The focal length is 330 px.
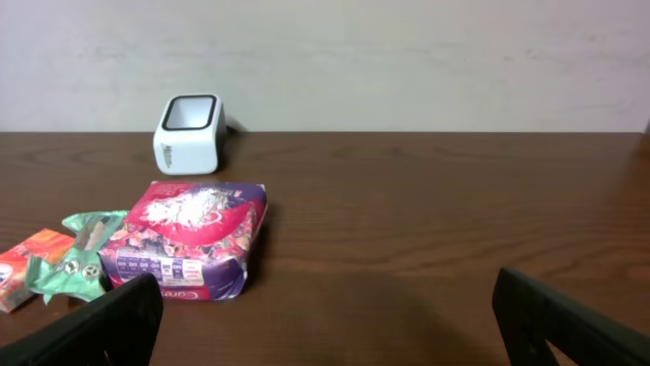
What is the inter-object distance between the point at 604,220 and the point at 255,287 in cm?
39.5

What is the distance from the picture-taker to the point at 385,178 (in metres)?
0.461

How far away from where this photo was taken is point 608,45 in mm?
522

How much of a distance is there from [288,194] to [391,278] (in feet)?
0.589

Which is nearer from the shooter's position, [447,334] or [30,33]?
[447,334]

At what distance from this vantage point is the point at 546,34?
0.516m

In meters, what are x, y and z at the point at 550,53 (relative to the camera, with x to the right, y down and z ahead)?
(0.372, -0.208, 0.531)

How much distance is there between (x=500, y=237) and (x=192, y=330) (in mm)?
315

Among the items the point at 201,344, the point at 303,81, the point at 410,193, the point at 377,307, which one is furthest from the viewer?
the point at 303,81

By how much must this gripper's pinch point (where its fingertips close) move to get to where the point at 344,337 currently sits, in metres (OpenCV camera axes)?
(0.018, 0.087, 0.163)

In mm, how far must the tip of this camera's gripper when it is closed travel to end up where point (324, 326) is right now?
190

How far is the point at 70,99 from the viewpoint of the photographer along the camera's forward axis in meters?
0.600

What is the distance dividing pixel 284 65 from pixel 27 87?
473 millimetres

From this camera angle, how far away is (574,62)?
536 mm

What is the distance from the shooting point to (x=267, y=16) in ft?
1.697

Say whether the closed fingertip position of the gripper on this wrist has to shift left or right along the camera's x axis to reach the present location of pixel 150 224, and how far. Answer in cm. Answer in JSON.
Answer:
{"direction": "left", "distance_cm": 15.1}

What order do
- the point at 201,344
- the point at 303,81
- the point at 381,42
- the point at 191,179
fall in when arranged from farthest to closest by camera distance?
the point at 303,81 → the point at 381,42 → the point at 191,179 → the point at 201,344

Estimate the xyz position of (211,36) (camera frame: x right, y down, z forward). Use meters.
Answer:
(-0.180, -0.237, 0.535)

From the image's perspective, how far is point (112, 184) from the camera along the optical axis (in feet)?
1.526

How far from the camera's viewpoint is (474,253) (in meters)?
0.332

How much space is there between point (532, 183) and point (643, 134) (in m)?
0.313

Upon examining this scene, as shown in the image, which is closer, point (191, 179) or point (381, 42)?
point (191, 179)

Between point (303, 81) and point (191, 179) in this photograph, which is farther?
point (303, 81)

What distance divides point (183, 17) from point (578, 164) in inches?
25.48

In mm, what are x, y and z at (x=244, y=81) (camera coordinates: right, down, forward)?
(-135, -173, 571)

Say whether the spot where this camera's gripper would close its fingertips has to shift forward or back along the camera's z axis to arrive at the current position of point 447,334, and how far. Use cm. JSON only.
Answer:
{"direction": "forward", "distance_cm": 16.3}

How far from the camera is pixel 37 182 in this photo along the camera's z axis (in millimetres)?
476
